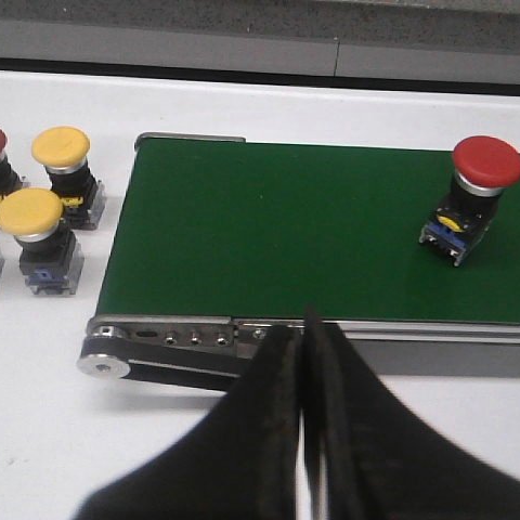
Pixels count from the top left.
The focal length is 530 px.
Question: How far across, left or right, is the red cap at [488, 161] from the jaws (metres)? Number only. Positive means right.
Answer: 0.109

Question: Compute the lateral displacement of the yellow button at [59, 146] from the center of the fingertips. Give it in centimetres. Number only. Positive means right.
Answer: -16.4

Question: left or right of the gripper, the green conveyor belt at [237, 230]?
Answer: left

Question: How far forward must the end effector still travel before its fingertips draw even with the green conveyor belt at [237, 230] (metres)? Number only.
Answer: 0.229

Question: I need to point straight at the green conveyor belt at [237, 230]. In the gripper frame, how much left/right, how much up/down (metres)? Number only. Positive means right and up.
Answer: -0.037, -0.045

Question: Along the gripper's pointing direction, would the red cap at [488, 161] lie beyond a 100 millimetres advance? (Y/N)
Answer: Y

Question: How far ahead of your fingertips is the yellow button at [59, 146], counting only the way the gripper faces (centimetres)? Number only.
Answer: 27.8

